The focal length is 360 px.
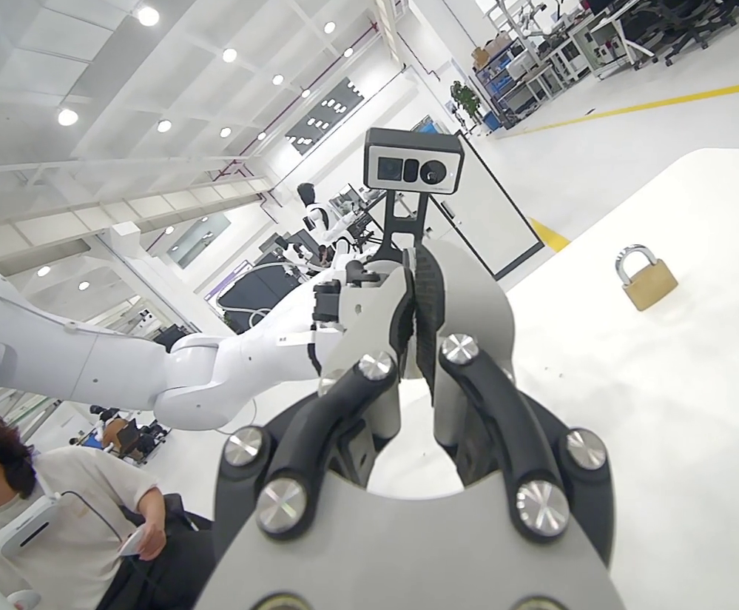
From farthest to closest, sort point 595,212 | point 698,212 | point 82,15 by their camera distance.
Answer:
1. point 82,15
2. point 595,212
3. point 698,212

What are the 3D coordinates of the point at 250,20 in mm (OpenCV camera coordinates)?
(-1412, -3337, 3848)

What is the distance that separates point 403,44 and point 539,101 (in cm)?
249.0

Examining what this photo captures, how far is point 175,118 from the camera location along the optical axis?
15.075 ft

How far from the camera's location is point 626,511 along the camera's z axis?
22.4 centimetres

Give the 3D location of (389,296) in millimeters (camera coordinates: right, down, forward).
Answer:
(7, -3, 113)

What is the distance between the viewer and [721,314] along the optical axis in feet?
0.839

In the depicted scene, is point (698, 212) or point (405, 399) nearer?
point (698, 212)

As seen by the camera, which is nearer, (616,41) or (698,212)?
(698,212)

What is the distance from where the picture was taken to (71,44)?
8.938 ft

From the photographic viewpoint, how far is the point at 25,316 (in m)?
0.404

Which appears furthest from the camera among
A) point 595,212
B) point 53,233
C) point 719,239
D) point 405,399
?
point 53,233

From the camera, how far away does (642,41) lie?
333.6 cm

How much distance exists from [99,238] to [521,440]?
597.9 centimetres

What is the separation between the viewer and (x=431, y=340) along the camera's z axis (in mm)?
106

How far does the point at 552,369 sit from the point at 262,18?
5.285 metres

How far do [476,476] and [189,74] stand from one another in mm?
5241

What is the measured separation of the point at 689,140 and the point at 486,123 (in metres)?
4.366

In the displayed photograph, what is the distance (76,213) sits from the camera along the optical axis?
4547mm

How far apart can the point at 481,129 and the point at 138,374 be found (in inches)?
254.57

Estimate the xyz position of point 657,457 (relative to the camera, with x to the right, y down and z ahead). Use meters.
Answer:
(0.198, 0.106, 0.229)

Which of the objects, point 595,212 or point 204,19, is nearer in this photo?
point 595,212

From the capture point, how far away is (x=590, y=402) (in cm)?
30.2
